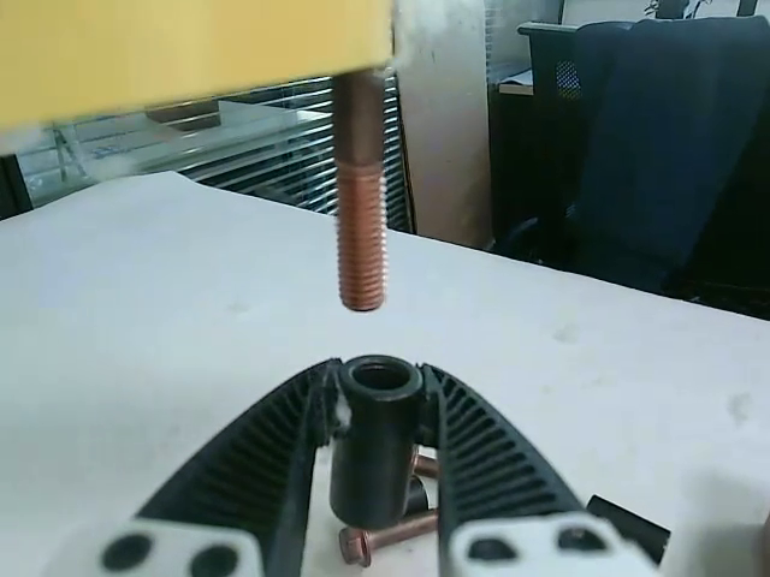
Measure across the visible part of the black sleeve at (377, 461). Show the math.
True size ≈ 4.2 cm
Endpoints: (375, 530), (382, 356)
Apparent size = √((382 - 375)² + (530 - 356)²) = 174 px
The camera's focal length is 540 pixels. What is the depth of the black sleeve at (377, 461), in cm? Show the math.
Distance from the camera = focal length × true size / apparent size = 540 × 4.2 / 174 = 13.0 cm
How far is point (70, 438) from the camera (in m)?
0.306
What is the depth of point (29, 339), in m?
0.392
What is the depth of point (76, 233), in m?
0.563
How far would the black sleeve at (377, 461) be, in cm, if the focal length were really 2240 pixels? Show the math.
Distance from the camera = focal length × true size / apparent size = 2240 × 4.2 / 174 = 54.1 cm
